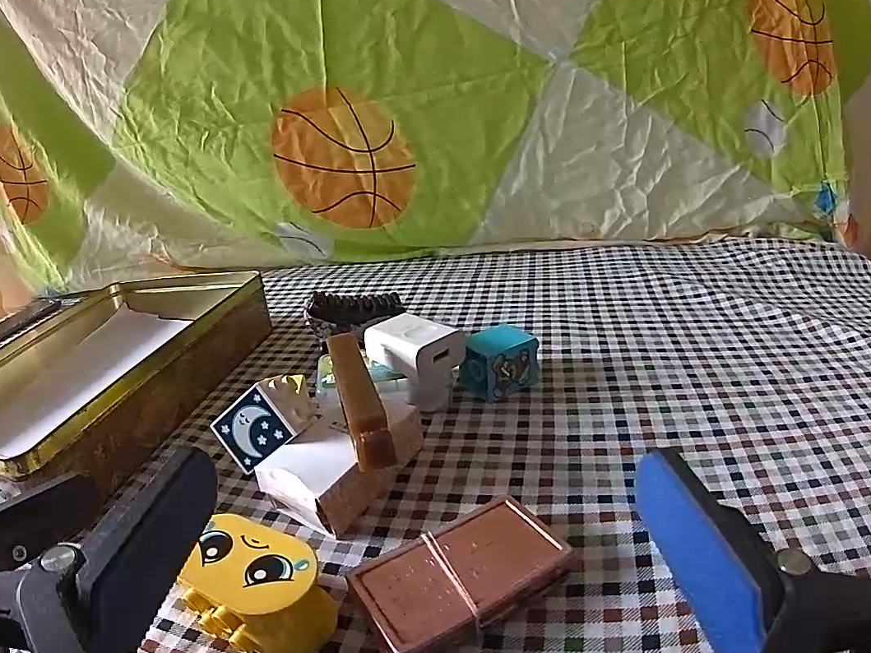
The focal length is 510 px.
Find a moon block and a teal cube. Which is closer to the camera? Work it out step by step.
Moon block: at (250, 425), depth ~ 22.8 cm
Teal cube: at (502, 358), depth ~ 28.6 cm
Comparison: 22.8 < 28.6
Closer to the camera: moon block
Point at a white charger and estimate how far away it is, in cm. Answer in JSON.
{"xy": [414, 352], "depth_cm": 26.4}
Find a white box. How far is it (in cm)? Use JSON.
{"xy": [312, 470], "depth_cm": 20.6}
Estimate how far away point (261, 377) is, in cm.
34.9
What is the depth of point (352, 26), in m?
0.466
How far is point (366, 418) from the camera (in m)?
0.200
